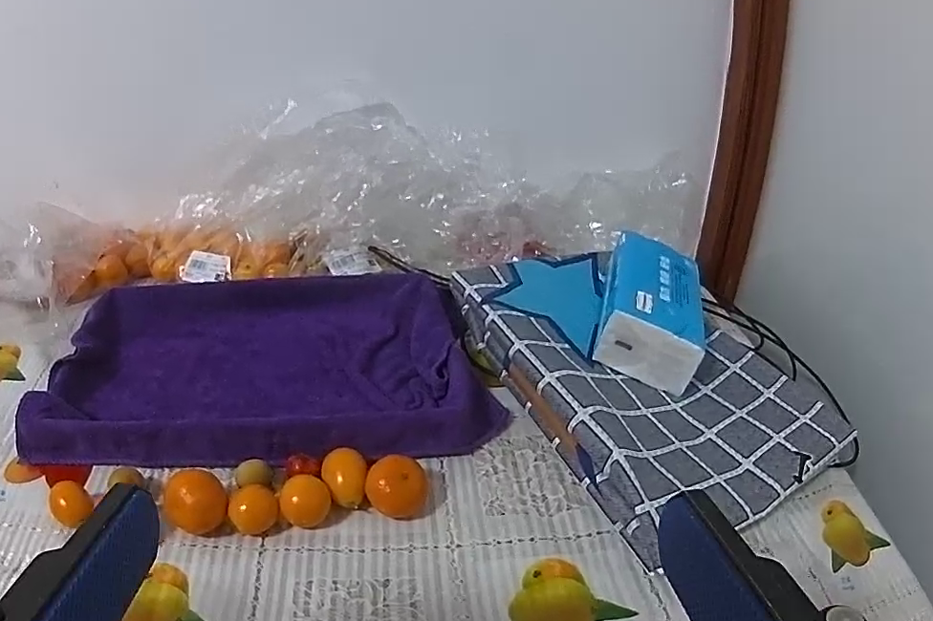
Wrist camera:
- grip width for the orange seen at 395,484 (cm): 4.0
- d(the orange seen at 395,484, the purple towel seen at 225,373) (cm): 20.8
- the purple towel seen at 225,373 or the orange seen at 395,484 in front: orange
